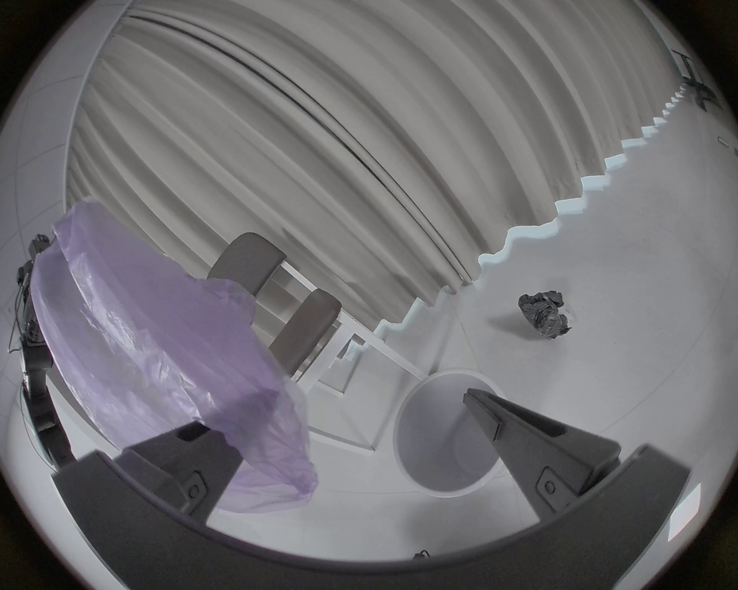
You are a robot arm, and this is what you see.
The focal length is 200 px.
<question>how far away is the surface at x=327, y=461 from the surface at x=415, y=115
Reply in plain English.</question>
<answer>Estimated: 1.334 m.</answer>
<question>Looking at this photo, what's the depth of the surface at x=327, y=461? Reply in plain English.</question>
<answer>I'd say 0.691 m.</answer>
<question>Of the two, the surface at x=415, y=115 and the surface at x=399, y=395, which one is farther back? Reply in plain English.</question>
<answer>the surface at x=399, y=395</answer>
<question>How far away does the surface at x=378, y=273 sit from the point where this was shot? Reply in plain English.</question>
<answer>The surface at x=378, y=273 sits about 0.875 m away.</answer>
